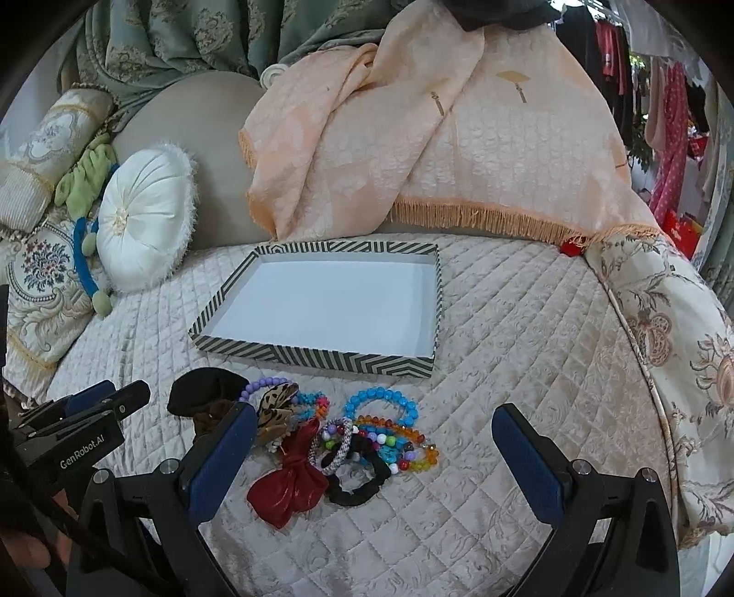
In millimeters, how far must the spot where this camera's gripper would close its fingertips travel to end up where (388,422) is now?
129

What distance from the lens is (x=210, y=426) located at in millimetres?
223

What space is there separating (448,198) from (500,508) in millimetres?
470

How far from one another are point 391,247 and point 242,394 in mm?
308

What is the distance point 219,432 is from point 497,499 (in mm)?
223

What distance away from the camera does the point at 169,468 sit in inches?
2.39

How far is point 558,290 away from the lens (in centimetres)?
37.4

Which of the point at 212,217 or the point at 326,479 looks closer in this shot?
the point at 326,479

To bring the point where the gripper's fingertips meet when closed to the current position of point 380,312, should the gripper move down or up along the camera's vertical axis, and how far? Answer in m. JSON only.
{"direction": "up", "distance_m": 0.053}

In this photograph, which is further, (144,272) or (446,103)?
(144,272)

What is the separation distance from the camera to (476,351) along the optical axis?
1.028ft

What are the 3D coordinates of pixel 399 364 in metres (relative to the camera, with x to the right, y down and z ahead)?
(0.030, 0.039, 0.282)

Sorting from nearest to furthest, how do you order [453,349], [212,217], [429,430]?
[429,430] → [453,349] → [212,217]

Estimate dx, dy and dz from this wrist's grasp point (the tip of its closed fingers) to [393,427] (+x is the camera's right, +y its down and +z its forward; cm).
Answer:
(2.0, 5.6, 11.6)

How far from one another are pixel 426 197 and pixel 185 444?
20.50 inches

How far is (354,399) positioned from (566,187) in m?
0.537

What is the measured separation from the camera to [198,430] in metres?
0.223

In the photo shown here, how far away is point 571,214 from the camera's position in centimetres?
43.6

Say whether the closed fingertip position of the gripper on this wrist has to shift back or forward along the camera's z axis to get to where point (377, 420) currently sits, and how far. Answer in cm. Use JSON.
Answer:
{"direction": "forward", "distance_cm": 12.3}

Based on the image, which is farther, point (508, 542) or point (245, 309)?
point (245, 309)

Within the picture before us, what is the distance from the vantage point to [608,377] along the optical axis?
254 millimetres

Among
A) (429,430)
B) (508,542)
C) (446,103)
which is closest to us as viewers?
(508,542)

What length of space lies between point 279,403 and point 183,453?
145 millimetres

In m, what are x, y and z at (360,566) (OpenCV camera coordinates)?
(-0.007, 0.193, 0.166)

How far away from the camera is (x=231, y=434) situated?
86 mm

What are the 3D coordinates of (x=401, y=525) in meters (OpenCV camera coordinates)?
(0.026, 0.162, 0.188)

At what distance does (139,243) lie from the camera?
46.3cm
